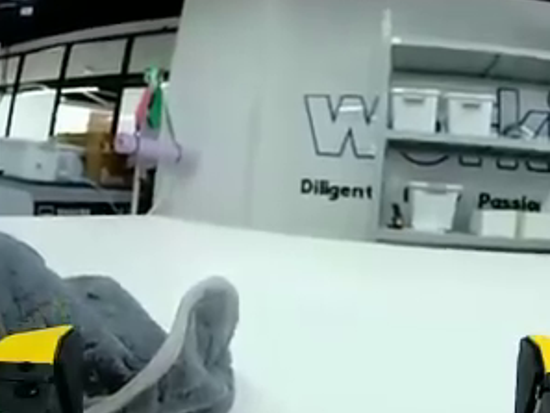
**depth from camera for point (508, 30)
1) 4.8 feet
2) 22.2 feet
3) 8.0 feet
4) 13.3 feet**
3

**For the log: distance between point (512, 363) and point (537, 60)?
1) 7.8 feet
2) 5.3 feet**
1

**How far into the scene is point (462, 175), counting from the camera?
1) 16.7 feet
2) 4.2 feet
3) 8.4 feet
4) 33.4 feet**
3

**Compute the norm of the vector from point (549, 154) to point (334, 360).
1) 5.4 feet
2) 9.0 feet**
2

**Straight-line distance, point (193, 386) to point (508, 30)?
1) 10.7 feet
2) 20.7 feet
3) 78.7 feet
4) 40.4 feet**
1

